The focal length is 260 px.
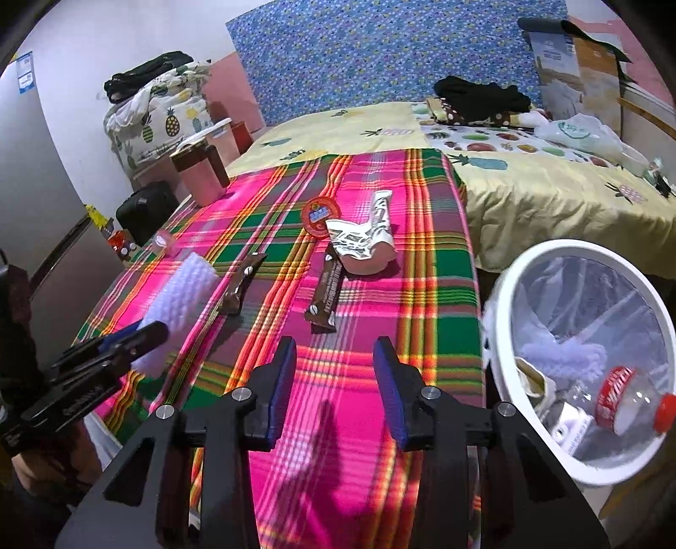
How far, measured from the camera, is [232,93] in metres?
1.24

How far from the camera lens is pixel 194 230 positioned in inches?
16.32

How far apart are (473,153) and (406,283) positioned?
1.897ft

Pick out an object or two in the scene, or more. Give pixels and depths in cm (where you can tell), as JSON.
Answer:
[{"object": "small pink wrapper", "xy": [163, 241], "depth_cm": 36.3}, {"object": "pink cup", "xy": [363, 243], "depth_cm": 22.8}, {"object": "plastic bag", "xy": [583, 135]}, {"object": "bottle", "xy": [630, 406]}, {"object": "red round lid", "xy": [321, 216], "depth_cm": 28.3}, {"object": "cardboard box", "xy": [575, 63]}]

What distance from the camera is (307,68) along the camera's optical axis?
107.1cm

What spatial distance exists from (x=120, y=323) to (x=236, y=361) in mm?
242

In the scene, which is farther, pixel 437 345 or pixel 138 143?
pixel 138 143

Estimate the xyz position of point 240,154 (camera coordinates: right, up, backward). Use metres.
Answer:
(-0.491, 0.685, -1.243)

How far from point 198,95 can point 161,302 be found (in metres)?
1.26

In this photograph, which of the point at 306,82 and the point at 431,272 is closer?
the point at 431,272

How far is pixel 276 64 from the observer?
3.530 ft

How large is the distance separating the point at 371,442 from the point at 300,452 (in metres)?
0.05

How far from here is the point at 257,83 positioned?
3.879ft

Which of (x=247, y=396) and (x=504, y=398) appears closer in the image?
(x=247, y=396)

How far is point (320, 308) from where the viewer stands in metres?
0.21

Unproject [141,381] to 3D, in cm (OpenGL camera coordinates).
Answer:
(-19.8, -10.7, -20.5)

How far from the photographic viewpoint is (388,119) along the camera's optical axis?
0.96 m

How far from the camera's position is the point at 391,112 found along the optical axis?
1.02m
